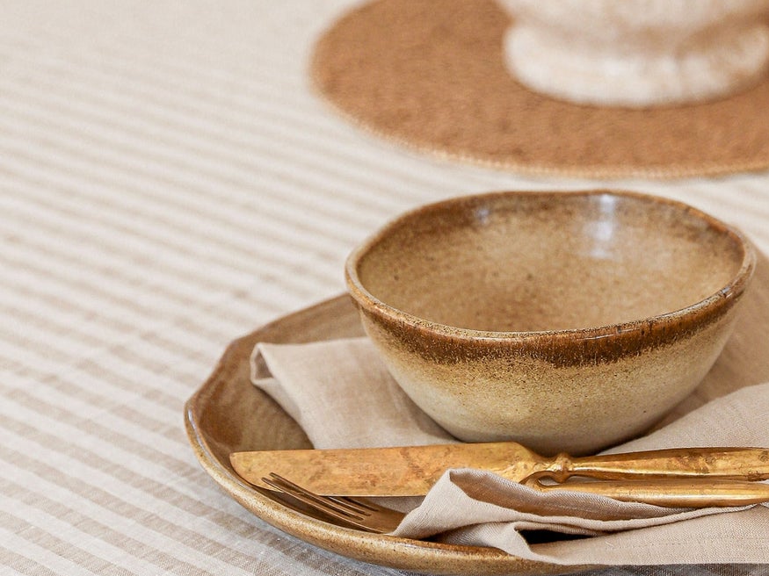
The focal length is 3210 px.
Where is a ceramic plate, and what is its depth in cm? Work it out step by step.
Location: (277, 430)
Endpoints: (186, 412), (586, 569)
Size in pixels = √((586 - 186)² + (569 - 412)²) = 430 px
Actual size ≈ 16.8 cm
Distance = focal length × actual size / size in pixels = 3210 × 16.8 / 430 = 125.4 cm
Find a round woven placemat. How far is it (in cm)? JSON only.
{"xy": [525, 133], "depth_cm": 160.5}
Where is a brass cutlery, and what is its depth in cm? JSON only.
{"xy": [531, 471], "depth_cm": 119.3}
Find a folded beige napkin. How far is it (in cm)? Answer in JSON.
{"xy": [728, 406], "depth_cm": 124.2}
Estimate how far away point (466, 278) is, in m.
1.278
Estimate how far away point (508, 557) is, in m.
1.148
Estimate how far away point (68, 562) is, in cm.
121.0
